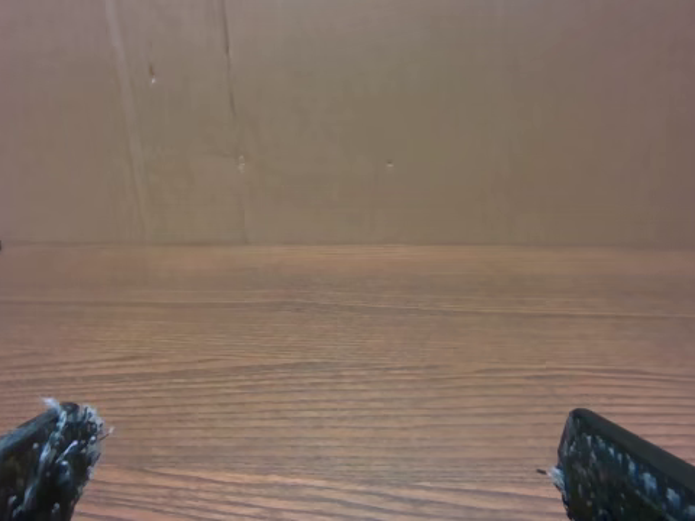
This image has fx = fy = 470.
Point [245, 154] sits sixty centimetres from the camera.
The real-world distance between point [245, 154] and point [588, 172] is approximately forty-three centimetres.
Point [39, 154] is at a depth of sixty-two centimetres.
